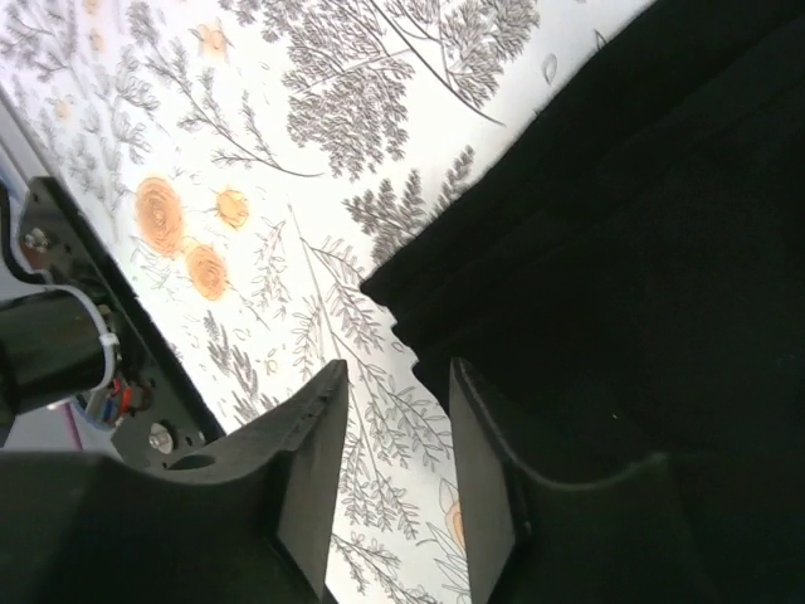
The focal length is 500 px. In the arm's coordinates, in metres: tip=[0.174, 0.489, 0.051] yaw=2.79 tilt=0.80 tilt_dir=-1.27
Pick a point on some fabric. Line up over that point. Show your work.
Fabric: pixel (253, 150)
Spot straight below the gripper: (436, 348)
Gap right in the picture: about -0.091 m
Gap up in the picture: about 0.067 m
Picture right, in the arm's axes = (cos(yaw), sin(yaw)) = (cos(2.79), sin(2.79)) = (-0.939, 0.344)
Picture up, in the arm's axes = (-sin(yaw), cos(yaw)) = (-0.344, -0.939)
Move = gap right * picture right + gap up * picture up = -0.091 * (-0.939, 0.344) + 0.067 * (-0.344, -0.939) = (0.062, -0.094) m
Goal = tip + move = (0.174, 0.489) + (0.062, -0.094) = (0.236, 0.395) m
Length of the move = sqrt(0.062^2 + (-0.094)^2) = 0.113 m
Lined up already (within 0.02 m)? 0.113 >= 0.02, so no
